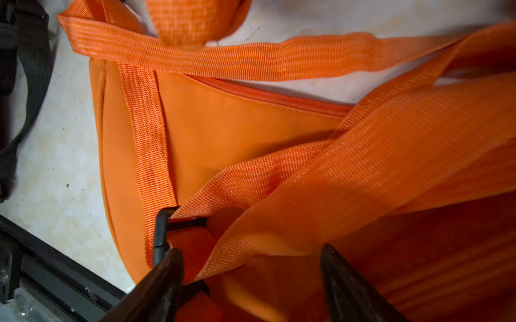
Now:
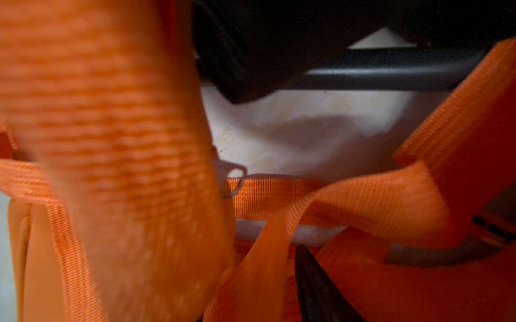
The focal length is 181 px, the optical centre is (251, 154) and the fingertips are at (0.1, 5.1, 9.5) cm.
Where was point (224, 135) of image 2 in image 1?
[262, 12]
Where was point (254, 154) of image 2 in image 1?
[291, 28]
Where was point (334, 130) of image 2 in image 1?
out of view
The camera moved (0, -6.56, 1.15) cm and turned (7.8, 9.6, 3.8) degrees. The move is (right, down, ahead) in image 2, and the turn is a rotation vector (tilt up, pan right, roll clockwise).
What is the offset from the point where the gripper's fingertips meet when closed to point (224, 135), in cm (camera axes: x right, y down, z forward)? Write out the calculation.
Match in image 1: (262, 12)
Lens distortion: small
Without the rotation = (262, 12) rotated by (-7.8, -9.6, -3.8) degrees = (224, 48)
Parallax in y = 48 − 135 = -87 px
Pixels from centre = 48 − 154 = -106 px
Depth = (focal length × move down − pixels from centre × move ahead) ÷ parallax = (181 × (-6.56) − (-106) × 1.15) ÷ (-87) = (-1187.36 − (-121.9)) ÷ (-87) = -1065.46 ÷ (-87) = 12.2 cm
Right of the camera = (x − centre x) × depth ÷ focal length = (224 − 251) × 12.2 ÷ 181 = -1.8 cm
Down from the camera = (y − centre y) × depth ÷ focal length = (135 − 154) × 12.2 ÷ 181 = -1.3 cm
Offset = (right, down, depth) − fingertips = (-1.8, -1.3, 12.2) − (0.1, 5.1, 9.5) = (-1.9, -6.4, 2.7) cm
Between the fingers? no
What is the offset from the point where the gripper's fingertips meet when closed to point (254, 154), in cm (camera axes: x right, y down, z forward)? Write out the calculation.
Match in image 1: (291, 28)
Lens distortion: small
Without the rotation = (291, 28) rotated by (-7.8, -9.6, -3.8) degrees = (251, 62)
Parallax in y = 62 − 154 = -92 px
Pixels from centre = 62 − 154 = -92 px
Depth = (focal length × move down − pixels from centre × move ahead) ÷ parallax = (181 × (-6.56) − (-92) × 1.15) ÷ (-92) = (-1187.36 − (-105.8)) ÷ (-92) = -1081.56 ÷ (-92) = 11.8 cm
Right of the camera = (x − centre x) × depth ÷ focal length = (254 − 251) × 11.8 ÷ 181 = 0.2 cm
Down from the camera = (y − centre y) × depth ÷ focal length = (154 − 154) × 11.8 ÷ 181 = 0.0 cm
Offset = (right, down, depth) − fingertips = (0.2, 0.0, 11.8) − (0.1, 5.1, 9.5) = (0.1, -5.1, 2.3) cm
Between the fingers? no
